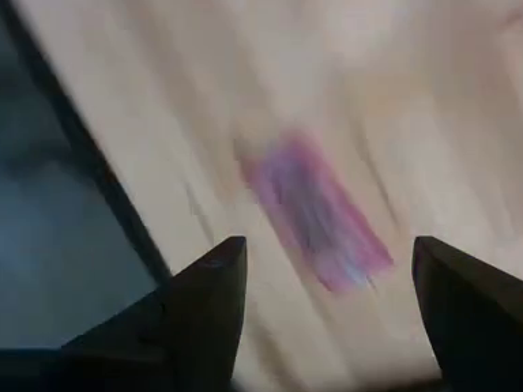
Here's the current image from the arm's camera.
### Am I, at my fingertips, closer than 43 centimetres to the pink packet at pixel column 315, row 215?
Yes.

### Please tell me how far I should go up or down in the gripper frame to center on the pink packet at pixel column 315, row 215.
7.1 centimetres down.

